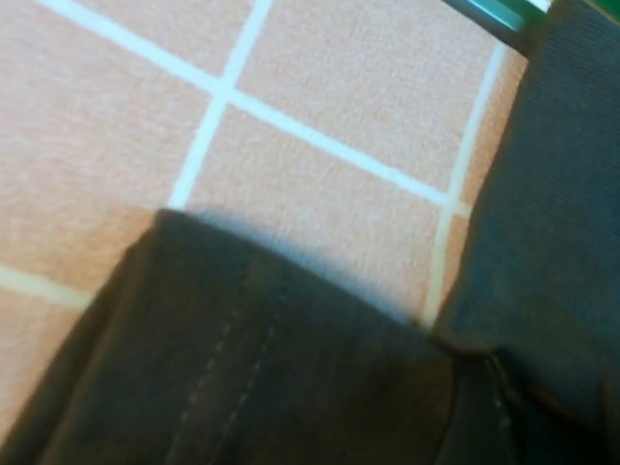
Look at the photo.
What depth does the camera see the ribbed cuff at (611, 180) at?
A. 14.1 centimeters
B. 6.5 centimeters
A
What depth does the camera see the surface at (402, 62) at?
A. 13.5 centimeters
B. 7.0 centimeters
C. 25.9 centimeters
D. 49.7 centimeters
A
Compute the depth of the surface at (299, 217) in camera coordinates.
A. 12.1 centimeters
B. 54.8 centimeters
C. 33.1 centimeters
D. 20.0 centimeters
A
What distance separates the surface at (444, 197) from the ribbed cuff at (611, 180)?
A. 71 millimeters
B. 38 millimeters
B
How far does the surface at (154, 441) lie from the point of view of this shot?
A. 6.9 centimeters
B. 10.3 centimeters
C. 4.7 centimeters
B
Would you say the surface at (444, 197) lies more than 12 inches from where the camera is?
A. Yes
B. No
B
